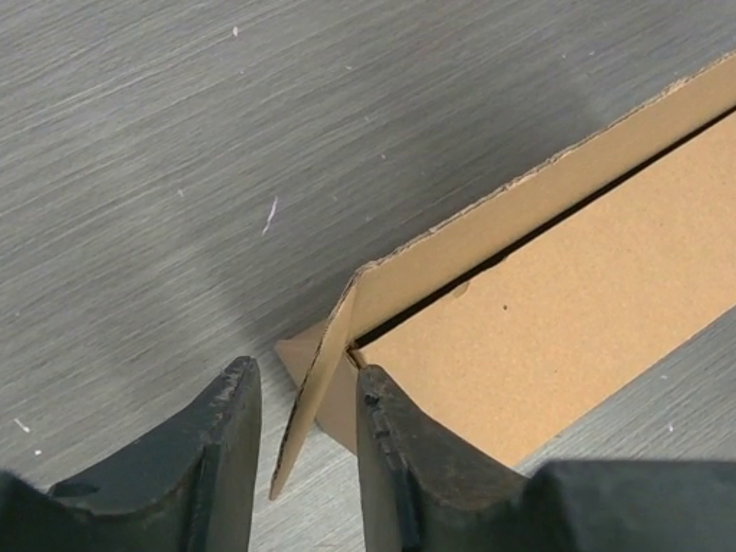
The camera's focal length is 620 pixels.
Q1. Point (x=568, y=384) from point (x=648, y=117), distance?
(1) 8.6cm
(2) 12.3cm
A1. 1

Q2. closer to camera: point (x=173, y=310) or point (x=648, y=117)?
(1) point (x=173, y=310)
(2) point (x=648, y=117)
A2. 2

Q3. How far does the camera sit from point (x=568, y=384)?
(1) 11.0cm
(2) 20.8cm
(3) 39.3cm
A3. 2

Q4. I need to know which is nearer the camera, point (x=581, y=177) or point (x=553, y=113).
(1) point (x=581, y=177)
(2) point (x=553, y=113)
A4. 1

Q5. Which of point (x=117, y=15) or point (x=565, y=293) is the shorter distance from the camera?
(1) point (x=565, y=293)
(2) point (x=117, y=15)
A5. 1

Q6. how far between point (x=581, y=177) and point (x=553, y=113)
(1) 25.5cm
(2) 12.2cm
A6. 1

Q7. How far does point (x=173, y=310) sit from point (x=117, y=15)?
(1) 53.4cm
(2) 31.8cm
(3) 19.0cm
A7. 3

